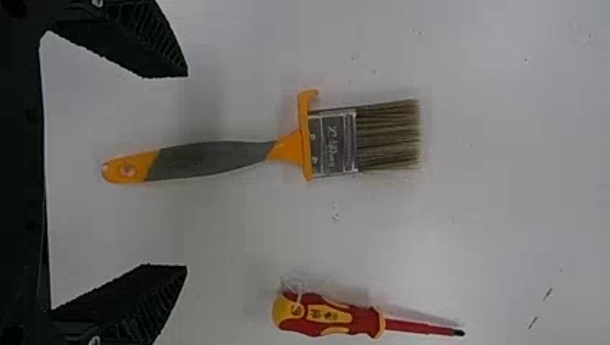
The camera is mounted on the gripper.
What depth does the camera see the point at (78,204) at? Round it.
About 0.22 meters
The point at (462,30) and the point at (403,111): distance? Round it.
About 0.08 meters
In three-dimensional space, how far apart are the point at (78,204) and the point at (456,164)? Round it.
About 0.30 meters
Please report the distance between the lens and the point at (124,127). Round it.
About 0.21 meters
What's the range from the camera to the point at (462,30)? Round it.
About 0.23 meters
